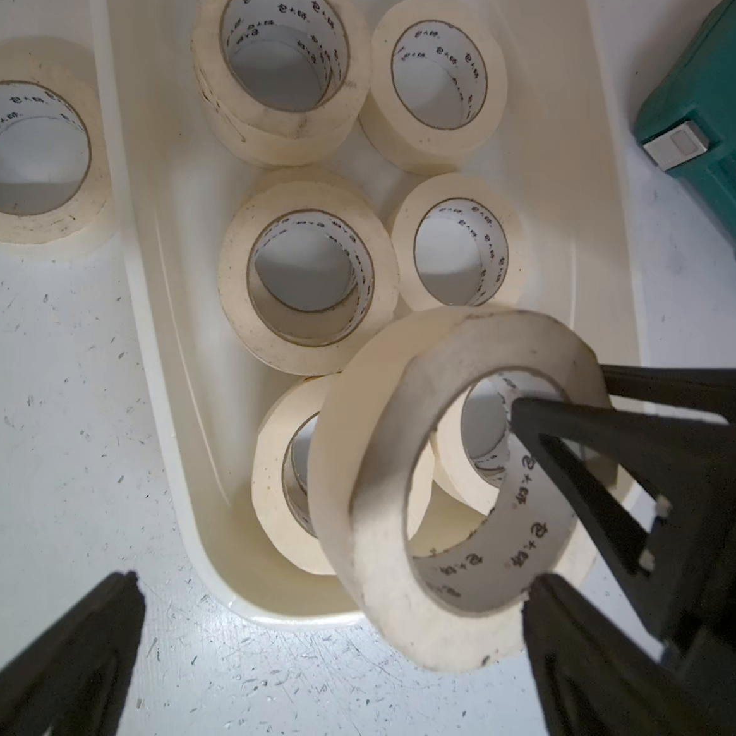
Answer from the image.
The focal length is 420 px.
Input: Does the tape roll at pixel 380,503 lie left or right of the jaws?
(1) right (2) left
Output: (1) right
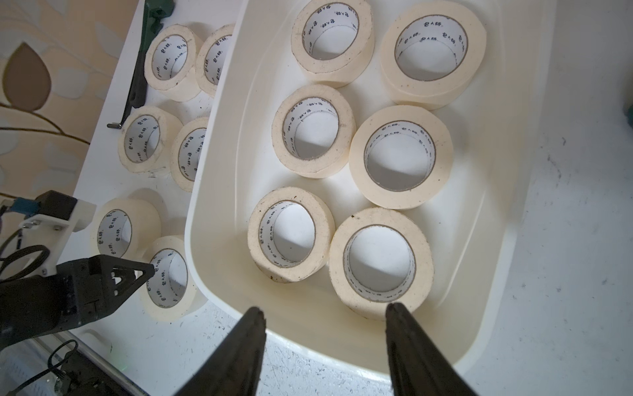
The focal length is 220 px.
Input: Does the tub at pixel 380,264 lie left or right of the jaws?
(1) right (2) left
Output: (1) right
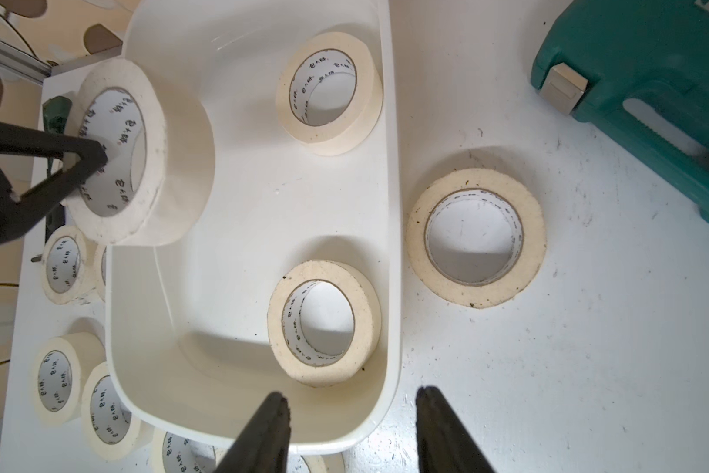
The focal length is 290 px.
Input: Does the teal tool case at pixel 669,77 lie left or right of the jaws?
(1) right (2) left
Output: (1) right
